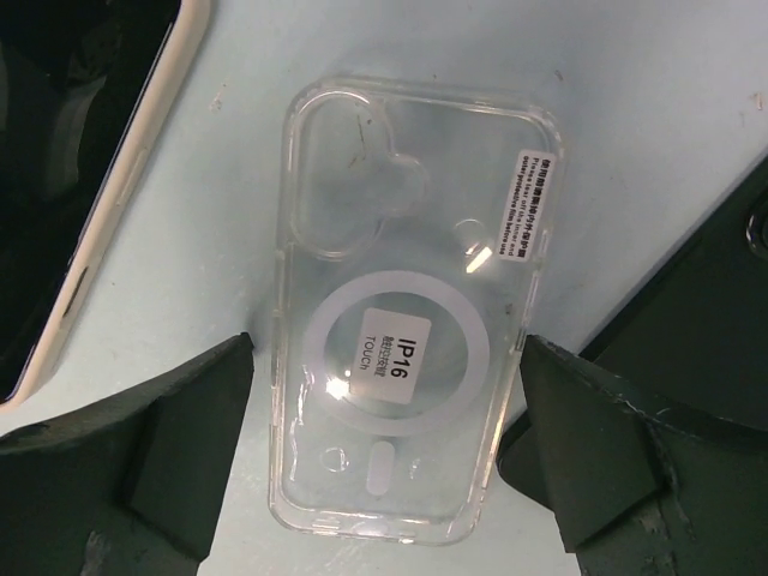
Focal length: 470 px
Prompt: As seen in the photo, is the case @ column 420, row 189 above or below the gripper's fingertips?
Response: above

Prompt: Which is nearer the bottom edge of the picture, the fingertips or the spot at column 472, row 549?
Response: the spot at column 472, row 549

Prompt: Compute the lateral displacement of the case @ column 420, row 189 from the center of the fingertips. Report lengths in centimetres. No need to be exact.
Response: right by 1 centimetre

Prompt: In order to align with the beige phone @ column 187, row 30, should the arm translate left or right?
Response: left

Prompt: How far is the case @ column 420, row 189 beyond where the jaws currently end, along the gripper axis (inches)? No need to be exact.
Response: about 1 inch

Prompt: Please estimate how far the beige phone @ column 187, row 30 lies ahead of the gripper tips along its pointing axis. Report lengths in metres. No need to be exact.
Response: about 0.04 metres

